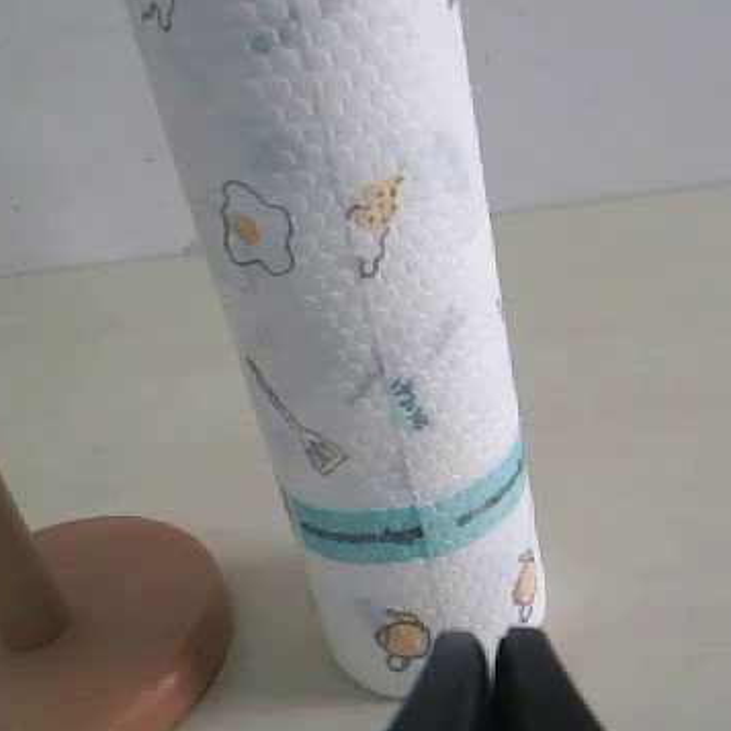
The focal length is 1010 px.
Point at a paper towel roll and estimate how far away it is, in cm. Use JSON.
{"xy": [318, 111], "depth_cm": 23.7}
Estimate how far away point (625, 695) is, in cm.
33.5
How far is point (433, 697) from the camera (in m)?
0.098
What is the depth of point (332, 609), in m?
0.337
